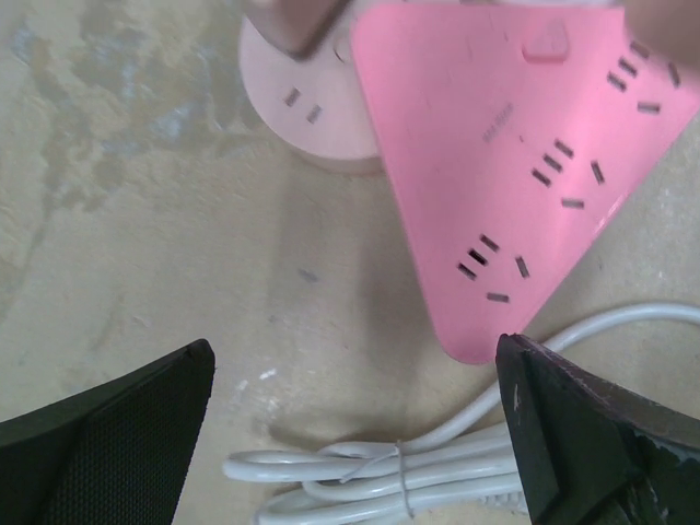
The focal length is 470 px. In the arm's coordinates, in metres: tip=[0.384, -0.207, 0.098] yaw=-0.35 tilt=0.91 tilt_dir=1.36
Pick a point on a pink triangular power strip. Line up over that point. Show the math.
Pink triangular power strip: pixel (532, 112)
Spot straight below the gripper: (396, 326)
Gap right in the image ≈ 0.055 m
Gap up in the image ≈ 0.079 m
Image right, in the arm's axes = (cos(yaw), sin(yaw)) = (cos(-0.35), sin(-0.35)) = (0.939, -0.343)
Image up, in the arm's axes = (-sin(yaw), cos(yaw)) = (0.343, 0.939)
Move = gap right · image right + gap up · image up = 0.055 · (0.939, -0.343) + 0.079 · (0.343, 0.939) = (0.079, 0.055) m
Target = tip + move = (0.384, -0.207) + (0.079, 0.055) = (0.463, -0.152) m
Length of the move = √(0.079² + 0.055²) = 0.096 m
Lined up before the move (within 0.02 m)? 0.096 ≥ 0.02, so no
